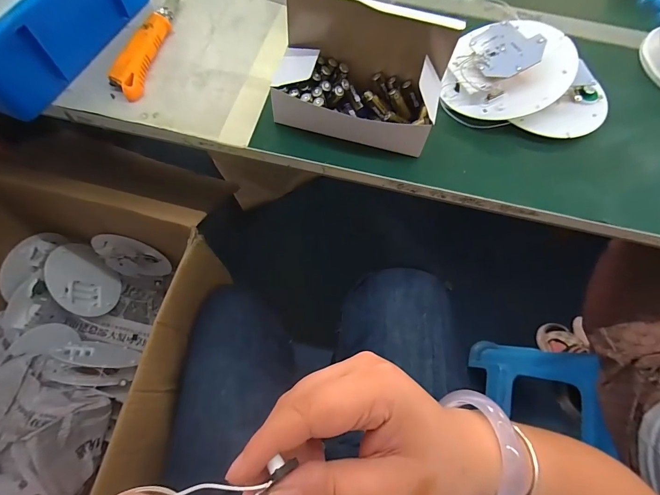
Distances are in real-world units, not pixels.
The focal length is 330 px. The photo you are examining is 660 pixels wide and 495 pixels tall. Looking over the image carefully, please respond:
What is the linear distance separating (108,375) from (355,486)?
619 millimetres

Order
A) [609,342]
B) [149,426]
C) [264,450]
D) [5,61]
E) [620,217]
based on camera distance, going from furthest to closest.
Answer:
[609,342] → [149,426] → [620,217] → [5,61] → [264,450]

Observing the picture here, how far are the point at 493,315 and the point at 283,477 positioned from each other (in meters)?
1.055

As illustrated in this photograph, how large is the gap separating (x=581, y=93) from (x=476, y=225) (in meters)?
0.667

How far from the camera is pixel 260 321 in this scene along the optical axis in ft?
1.748

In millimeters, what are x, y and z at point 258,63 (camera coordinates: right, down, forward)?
(-89, -230, 414)

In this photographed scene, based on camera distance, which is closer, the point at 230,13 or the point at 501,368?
the point at 230,13

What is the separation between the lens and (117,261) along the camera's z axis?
2.122ft

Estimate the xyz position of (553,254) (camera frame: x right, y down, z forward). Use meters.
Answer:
(0.632, 0.019, 0.944)

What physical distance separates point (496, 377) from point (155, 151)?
3.347ft

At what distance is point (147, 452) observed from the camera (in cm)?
42.3

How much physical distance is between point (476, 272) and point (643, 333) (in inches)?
22.12

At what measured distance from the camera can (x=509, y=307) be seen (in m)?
1.016

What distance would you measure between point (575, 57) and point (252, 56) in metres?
0.378

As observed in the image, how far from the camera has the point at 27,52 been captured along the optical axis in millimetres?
321

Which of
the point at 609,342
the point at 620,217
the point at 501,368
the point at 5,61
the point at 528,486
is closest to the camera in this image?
the point at 528,486

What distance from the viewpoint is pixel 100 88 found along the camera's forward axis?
0.379 m

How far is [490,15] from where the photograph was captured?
47.5 centimetres

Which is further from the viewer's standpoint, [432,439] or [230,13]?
[230,13]

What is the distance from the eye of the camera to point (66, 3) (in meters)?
0.340

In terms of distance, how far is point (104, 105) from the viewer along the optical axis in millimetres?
376

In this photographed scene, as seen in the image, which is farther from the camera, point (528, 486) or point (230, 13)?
point (230, 13)

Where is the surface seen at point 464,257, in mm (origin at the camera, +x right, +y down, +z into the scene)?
(437, 31, 1084)
